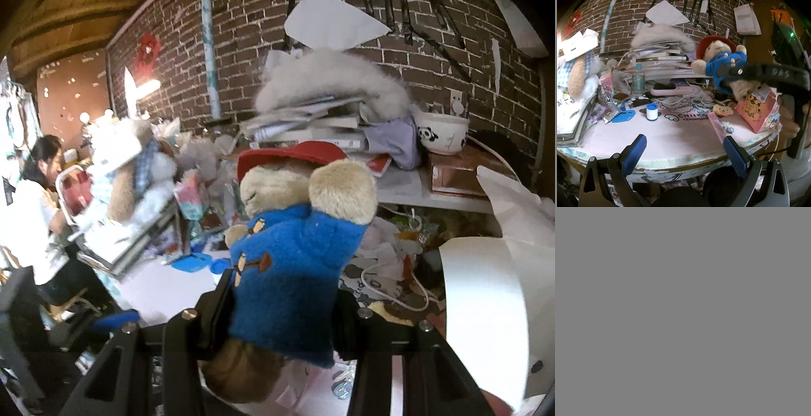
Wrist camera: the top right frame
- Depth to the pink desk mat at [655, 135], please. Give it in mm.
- 199 mm
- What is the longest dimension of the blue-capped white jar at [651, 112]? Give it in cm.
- 4.4 cm
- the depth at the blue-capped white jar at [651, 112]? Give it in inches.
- 8.7 in
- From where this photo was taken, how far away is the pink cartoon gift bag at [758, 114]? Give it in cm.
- 23.7 cm
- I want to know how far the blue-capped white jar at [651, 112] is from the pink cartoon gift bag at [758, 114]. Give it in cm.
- 30.8 cm
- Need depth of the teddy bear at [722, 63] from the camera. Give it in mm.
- 137 mm
